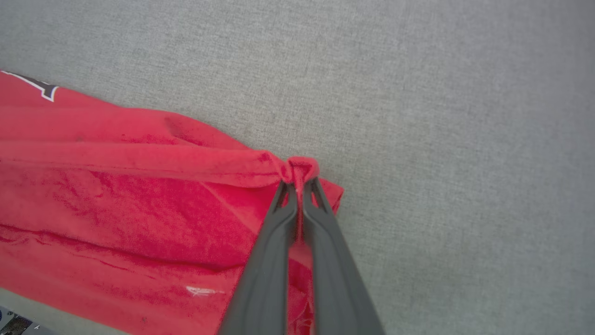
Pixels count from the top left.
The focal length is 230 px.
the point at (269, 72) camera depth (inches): 6.8
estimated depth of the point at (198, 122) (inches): 6.4
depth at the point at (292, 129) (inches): 6.6
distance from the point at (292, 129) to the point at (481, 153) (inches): 5.5
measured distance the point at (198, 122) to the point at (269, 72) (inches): 2.5
